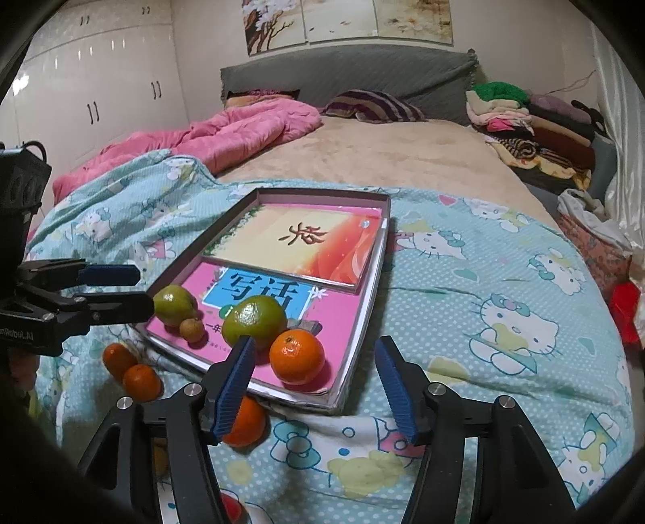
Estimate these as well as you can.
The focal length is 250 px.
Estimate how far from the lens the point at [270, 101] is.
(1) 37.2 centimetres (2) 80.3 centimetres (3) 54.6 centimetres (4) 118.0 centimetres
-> 4
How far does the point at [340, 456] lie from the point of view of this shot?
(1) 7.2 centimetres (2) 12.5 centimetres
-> 2
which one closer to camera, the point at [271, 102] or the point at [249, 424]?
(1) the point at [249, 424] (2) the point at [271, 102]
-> 1
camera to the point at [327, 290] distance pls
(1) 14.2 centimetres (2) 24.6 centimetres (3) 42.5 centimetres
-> 2
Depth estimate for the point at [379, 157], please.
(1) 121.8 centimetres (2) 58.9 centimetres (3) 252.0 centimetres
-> 2
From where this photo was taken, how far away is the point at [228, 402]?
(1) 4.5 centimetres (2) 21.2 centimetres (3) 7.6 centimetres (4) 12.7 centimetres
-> 3
